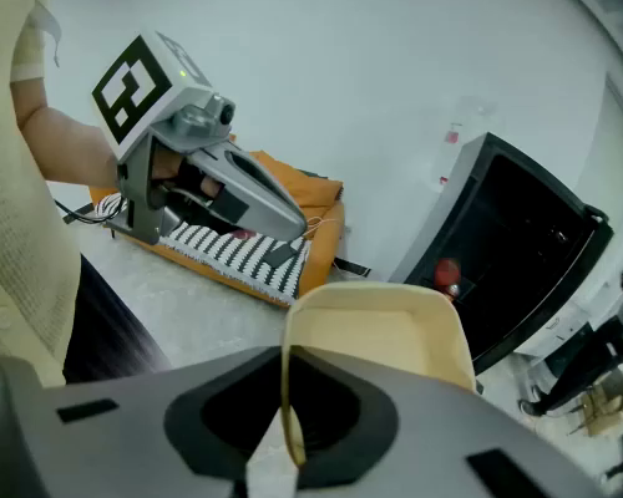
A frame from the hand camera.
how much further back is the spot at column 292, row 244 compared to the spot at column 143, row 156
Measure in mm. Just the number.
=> 843
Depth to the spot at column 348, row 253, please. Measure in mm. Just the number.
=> 1391
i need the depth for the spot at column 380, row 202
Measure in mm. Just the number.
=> 1127
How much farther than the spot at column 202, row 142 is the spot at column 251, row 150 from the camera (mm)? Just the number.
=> 996
